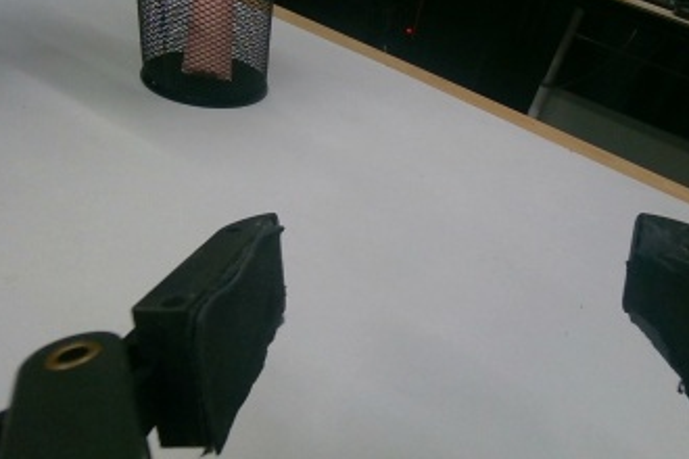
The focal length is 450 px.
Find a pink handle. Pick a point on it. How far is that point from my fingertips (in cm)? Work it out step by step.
Where the fingertips would meet: pixel (452, 243), depth: about 11.2 cm
Pink handle: pixel (214, 21), depth: about 27.4 cm
Forward = object depth - fingertip depth = 27.4 - 11.2 = 16.2 cm
Right of the fingertips: about -13.2 cm
Down from the fingertips: about -12.3 cm
Straight-line distance = sqrt(forward^2 + right^2 + down^2) = sqrt(16.2^2 + (-13.2)^2 + (-12.3)^2) = 24.2 cm
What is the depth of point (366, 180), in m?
0.28
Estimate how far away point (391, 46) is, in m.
1.81
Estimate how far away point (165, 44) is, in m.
0.28
